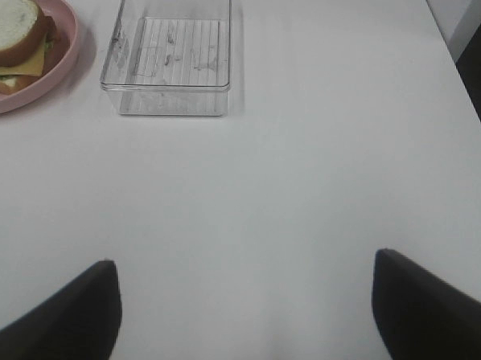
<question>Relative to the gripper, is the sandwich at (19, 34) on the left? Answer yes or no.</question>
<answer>Yes</answer>
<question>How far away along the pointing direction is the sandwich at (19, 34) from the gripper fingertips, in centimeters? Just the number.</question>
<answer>36.6</answer>
